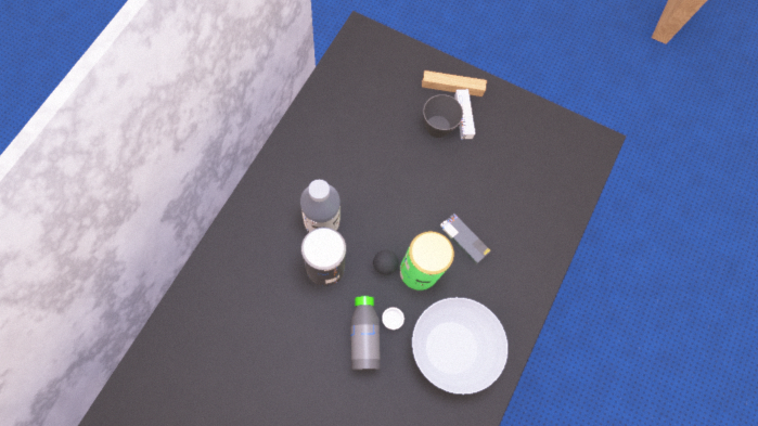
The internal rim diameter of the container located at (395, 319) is 3.1 cm.
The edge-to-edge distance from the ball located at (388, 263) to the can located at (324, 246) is 4.8 cm.
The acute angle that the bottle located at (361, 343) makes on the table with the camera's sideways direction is 88°.
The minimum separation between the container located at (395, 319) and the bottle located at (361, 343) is 0.8 cm.
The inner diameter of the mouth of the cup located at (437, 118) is 6.8 cm.
